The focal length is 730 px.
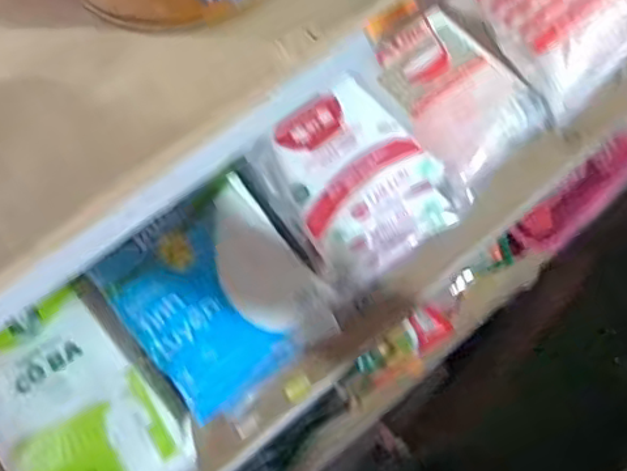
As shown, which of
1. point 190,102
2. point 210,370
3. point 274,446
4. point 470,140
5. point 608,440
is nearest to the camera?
point 190,102

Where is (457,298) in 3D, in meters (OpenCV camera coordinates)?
(0.195, 0.083, 0.984)

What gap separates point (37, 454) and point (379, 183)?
32.0cm

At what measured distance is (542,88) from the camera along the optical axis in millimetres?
623

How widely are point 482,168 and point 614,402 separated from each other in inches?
31.04

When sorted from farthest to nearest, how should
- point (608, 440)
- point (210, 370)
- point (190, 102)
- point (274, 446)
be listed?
point (608, 440), point (274, 446), point (210, 370), point (190, 102)

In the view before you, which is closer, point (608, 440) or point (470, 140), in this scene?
point (470, 140)

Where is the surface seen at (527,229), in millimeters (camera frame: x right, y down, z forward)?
(295, -10, 998)

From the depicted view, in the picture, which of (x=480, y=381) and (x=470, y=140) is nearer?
(x=470, y=140)

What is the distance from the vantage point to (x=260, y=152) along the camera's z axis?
0.588 metres

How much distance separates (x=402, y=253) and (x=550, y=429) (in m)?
0.781

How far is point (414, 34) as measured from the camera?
0.638 m

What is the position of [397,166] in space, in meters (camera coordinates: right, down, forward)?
(0.066, -0.054, 0.561)

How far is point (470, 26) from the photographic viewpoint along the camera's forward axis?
2.167 ft

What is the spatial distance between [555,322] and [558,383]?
4.08 inches

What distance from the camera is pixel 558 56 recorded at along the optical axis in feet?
2.021

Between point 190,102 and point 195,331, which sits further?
point 195,331

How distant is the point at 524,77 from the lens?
629 millimetres

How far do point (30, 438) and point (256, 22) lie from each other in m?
0.448

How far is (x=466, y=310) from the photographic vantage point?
0.986m

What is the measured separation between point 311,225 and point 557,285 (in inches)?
33.78

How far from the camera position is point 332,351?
618mm

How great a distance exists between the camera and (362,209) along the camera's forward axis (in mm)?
555
